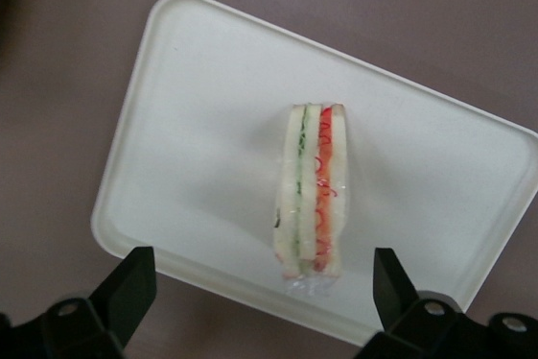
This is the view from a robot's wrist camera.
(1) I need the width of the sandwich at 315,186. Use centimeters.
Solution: 5.3 centimeters
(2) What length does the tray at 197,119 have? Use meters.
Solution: 0.385 meters
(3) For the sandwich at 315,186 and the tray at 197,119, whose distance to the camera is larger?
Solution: the tray
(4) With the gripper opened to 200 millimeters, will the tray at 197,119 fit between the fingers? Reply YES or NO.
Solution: NO
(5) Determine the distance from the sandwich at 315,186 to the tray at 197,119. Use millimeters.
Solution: 134 millimeters
